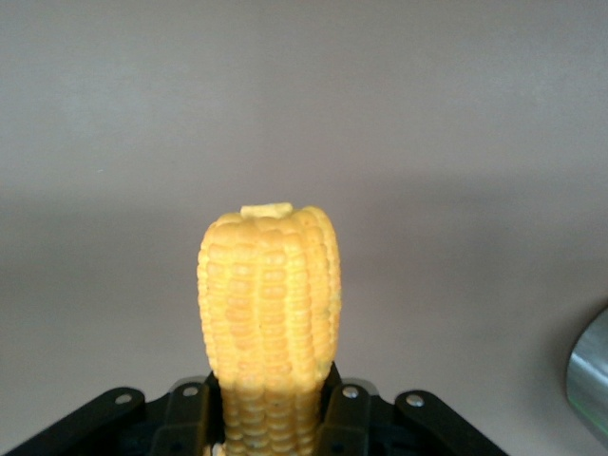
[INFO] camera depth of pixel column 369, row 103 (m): 0.37
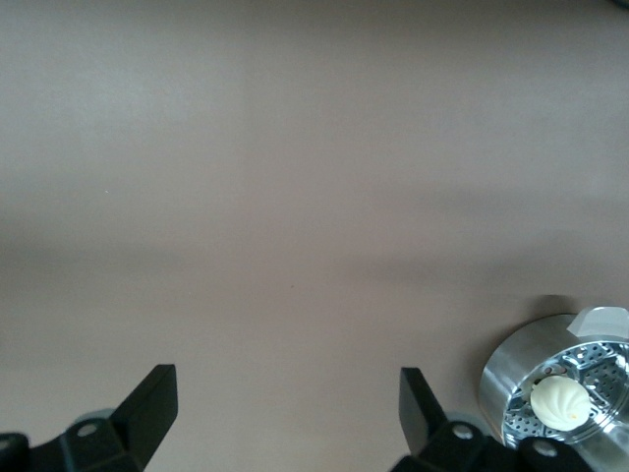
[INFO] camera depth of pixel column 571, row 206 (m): 0.51
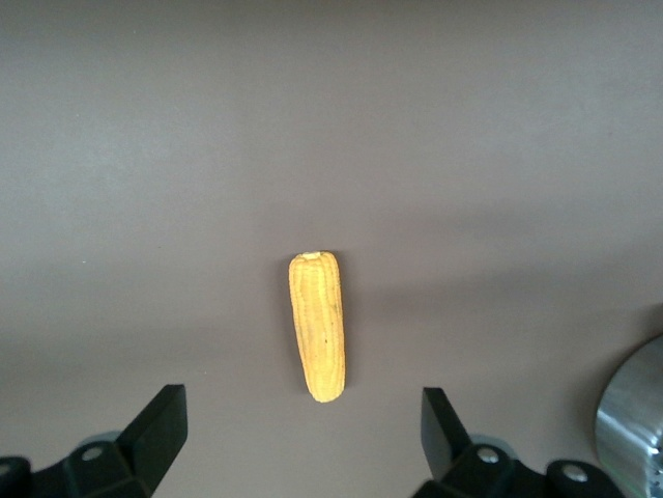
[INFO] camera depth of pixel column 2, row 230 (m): 0.41
